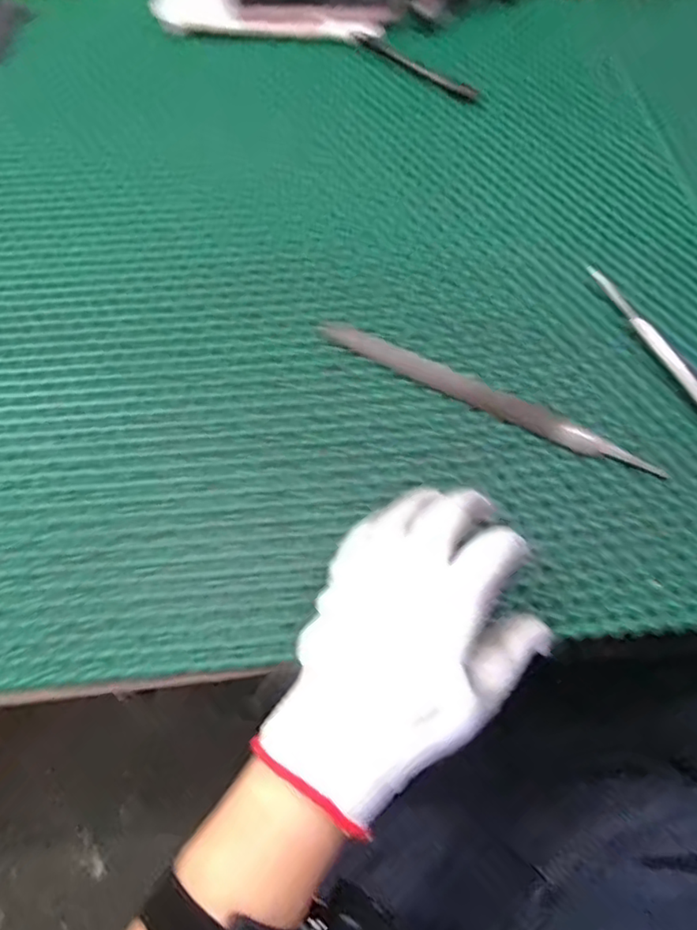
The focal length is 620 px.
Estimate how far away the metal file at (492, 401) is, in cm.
42.8
